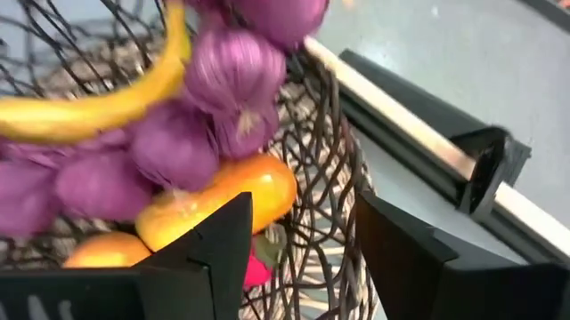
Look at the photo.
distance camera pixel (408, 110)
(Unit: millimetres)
260 mm.
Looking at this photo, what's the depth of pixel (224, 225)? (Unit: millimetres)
76 mm.
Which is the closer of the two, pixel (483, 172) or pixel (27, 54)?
Pixel (483, 172).
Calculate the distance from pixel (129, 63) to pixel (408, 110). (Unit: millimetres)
254 mm.
